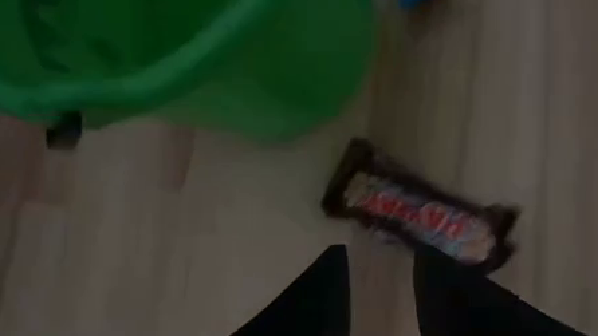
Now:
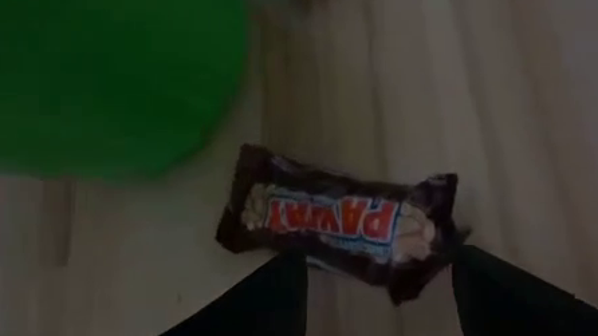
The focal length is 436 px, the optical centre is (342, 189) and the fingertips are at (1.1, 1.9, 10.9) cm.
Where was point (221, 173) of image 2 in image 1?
[327, 152]
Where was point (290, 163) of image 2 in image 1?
[388, 163]
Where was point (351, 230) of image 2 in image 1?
[432, 227]
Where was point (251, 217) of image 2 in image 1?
[352, 196]
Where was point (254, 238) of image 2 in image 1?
[348, 211]
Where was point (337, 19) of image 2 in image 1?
[446, 49]
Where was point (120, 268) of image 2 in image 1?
[229, 206]
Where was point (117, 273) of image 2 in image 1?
[226, 210]
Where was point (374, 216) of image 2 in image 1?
[453, 222]
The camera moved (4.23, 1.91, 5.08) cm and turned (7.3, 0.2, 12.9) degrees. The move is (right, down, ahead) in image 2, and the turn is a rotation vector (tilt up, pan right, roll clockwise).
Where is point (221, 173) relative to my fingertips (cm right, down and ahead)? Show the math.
Same point in image 1: (327, 152)
Lens distortion: small
Without the rotation = (327, 152) rotated by (-7.3, -0.2, -12.9) degrees = (324, 212)
Disparity in x = 324 - 221 = 103 px
Pixels from centre = 324 - 342 = -18 px
Depth = (focal length * move right - pixels from centre * move ahead) / disparity = (436 * 4.23 - (-18) * 5.08) / 103 = (1844.28 - (-91.44)) / 103 = 1935.72 / 103 = 18.8 cm
Right of the camera = (x - centre x) * depth / focal length = (221 - 342) * 18.8 / 436 = -5.2 cm
Down from the camera = (y - centre y) * depth / focal length = (173 - 189) * 18.8 / 436 = -0.7 cm
Offset = (right, down, depth) - fingertips = (-5.2, -0.7, 18.8) - (1.1, 1.9, 10.9) = (-6.3, -2.6, 7.9) cm
Between the fingers? no
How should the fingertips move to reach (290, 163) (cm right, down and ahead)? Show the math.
Same point in image 1: (388, 163)
Lens distortion: small
Without the rotation = (388, 163) rotated by (-7.3, -0.2, -12.9) degrees = (386, 209)
Disparity in x = 386 - 290 = 96 px
Pixels from centre = 386 - 342 = 44 px
Depth = (focal length * move right - pixels from centre * move ahead) / disparity = (436 * 4.23 - 44 * 5.08) / 96 = (1844.28 - 223.52) / 96 = 1620.76 / 96 = 16.9 cm
Right of the camera = (x - centre x) * depth / focal length = (290 - 342) * 16.9 / 436 = -2.0 cm
Down from the camera = (y - centre y) * depth / focal length = (163 - 189) * 16.9 / 436 = -1.0 cm
Offset = (right, down, depth) - fingertips = (-2.0, -1.0, 16.9) - (1.1, 1.9, 10.9) = (-3.1, -2.9, 6.0) cm
Between the fingers? no
